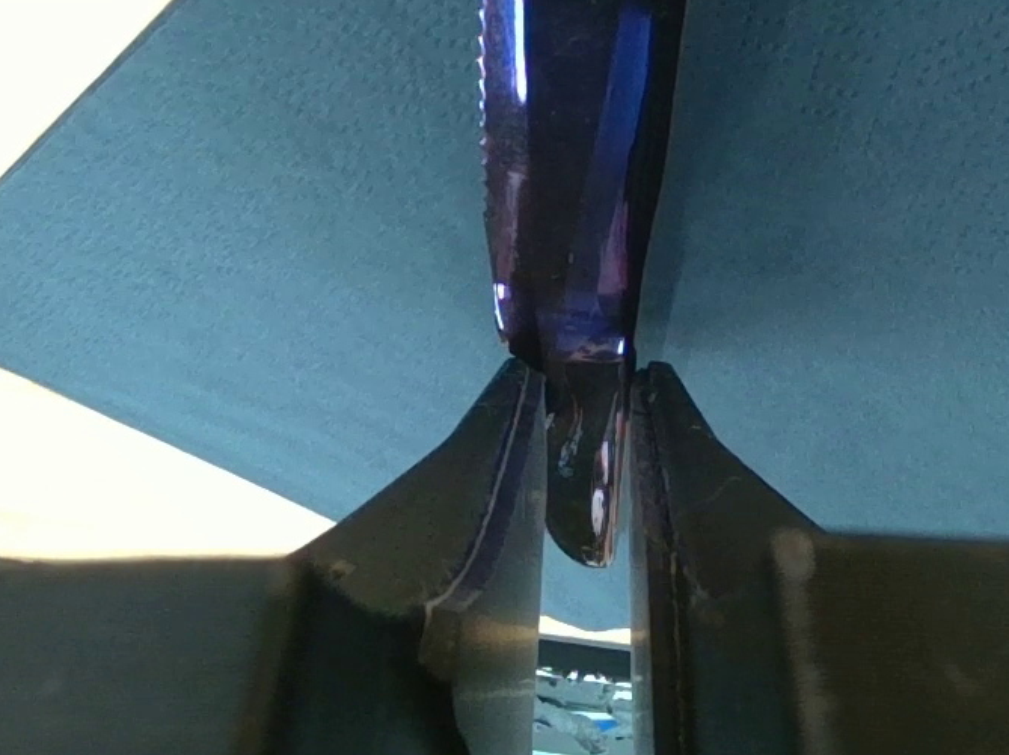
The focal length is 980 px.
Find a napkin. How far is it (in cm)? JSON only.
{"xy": [943, 250], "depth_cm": 13.0}
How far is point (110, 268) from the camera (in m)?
0.16
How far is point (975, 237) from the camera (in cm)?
12.7
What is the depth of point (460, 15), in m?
0.11
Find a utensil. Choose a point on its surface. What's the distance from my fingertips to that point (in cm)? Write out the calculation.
Where the fingertips would meet: at (577, 380), depth ≈ 14.9 cm
Utensil: at (594, 70), depth ≈ 9.7 cm
Forward = object depth - fingertip depth = 9.7 - 14.9 = -5.2 cm
Right of the fingertips ≈ 0.2 cm
Down from the fingertips ≈ -3.7 cm
Distance = sqrt(forward^2 + right^2 + down^2) = sqrt((-5.2)^2 + 0.2^2 + (-3.7)^2) = 6.4 cm
